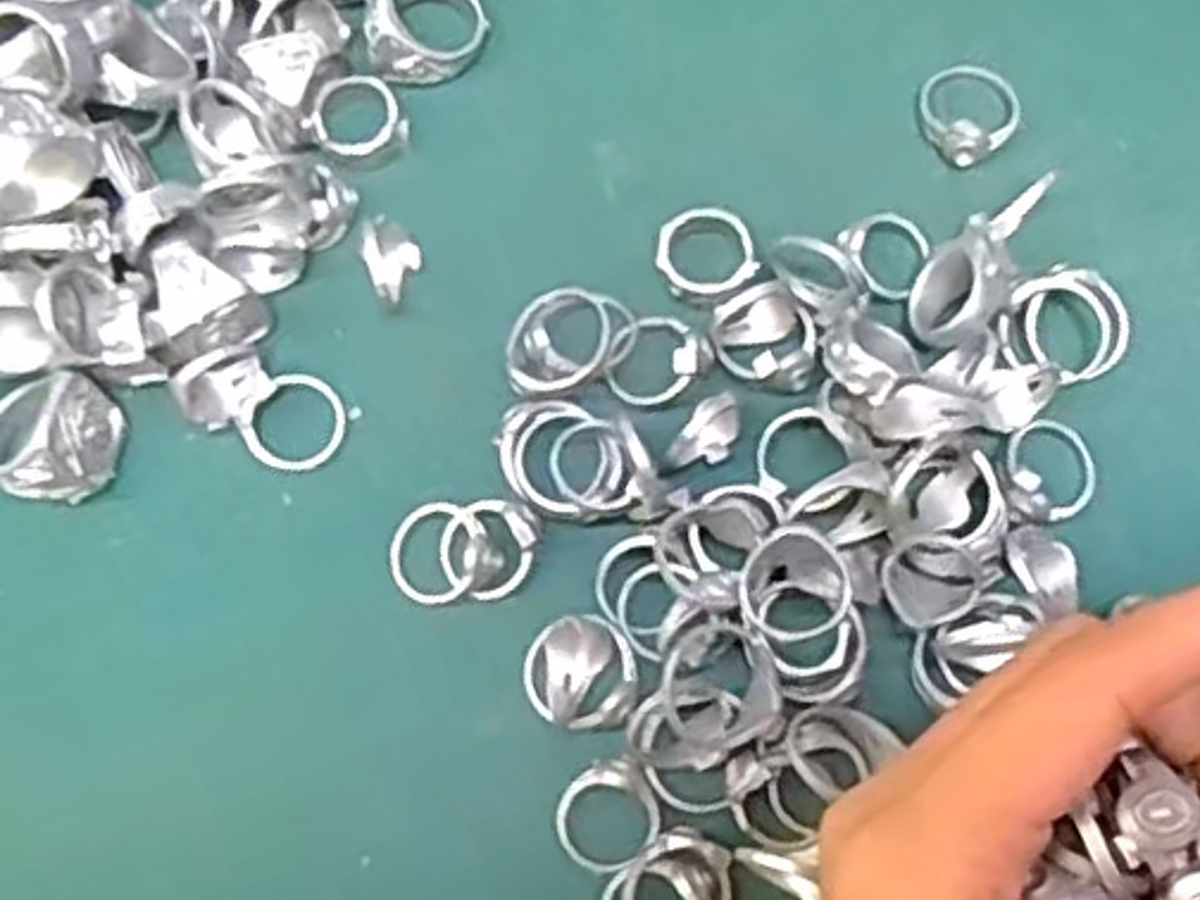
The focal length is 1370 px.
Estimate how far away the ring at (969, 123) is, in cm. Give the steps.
Opposite edges: (915, 117), (1022, 117)
True size ≈ 2.5 cm
Size in pixels = 1022 - 915 = 107 px
Depth = focal length * true size / size in pixels = 1370 * 2.5 / 107 = 32.0 cm
